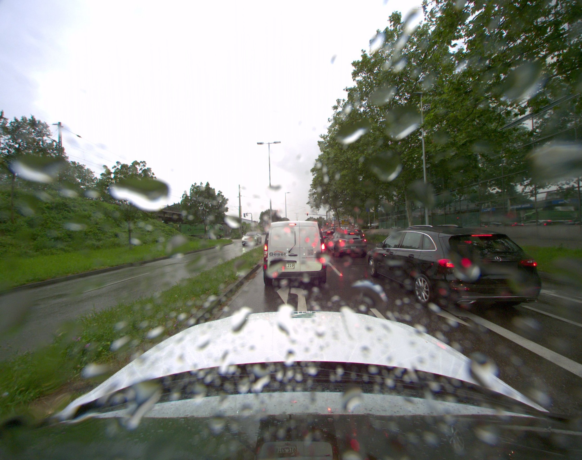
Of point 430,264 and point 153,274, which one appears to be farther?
point 153,274

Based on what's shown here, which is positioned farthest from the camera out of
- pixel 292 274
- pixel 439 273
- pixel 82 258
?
pixel 82 258

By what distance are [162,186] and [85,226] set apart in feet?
31.6

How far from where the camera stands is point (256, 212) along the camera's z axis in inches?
230

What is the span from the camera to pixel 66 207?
69.5ft

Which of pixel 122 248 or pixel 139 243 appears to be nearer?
pixel 122 248

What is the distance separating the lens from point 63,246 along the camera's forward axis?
50.0ft

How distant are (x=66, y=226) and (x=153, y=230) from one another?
12.3 m

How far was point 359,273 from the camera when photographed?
11.4m

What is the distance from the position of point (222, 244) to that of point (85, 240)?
13.0 metres

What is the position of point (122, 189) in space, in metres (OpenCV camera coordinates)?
(-14.66, -3.25, 18.53)

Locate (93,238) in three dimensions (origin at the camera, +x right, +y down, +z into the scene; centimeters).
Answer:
(-1813, 90, 1956)

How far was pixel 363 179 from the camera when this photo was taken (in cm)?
1745

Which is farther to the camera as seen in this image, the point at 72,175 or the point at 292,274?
the point at 72,175

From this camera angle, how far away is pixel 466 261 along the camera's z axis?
3802 millimetres

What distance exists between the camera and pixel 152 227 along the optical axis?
30.3 m

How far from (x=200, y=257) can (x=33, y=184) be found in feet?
227

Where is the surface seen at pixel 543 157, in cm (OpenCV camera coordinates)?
(2244, -634, 1970)

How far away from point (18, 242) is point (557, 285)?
25.5 metres

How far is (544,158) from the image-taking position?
22597mm

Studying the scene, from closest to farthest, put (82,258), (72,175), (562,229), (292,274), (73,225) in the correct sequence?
(292,274), (82,258), (562,229), (73,225), (72,175)

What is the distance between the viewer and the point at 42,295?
27.7 feet

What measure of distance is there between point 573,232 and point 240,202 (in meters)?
50.5
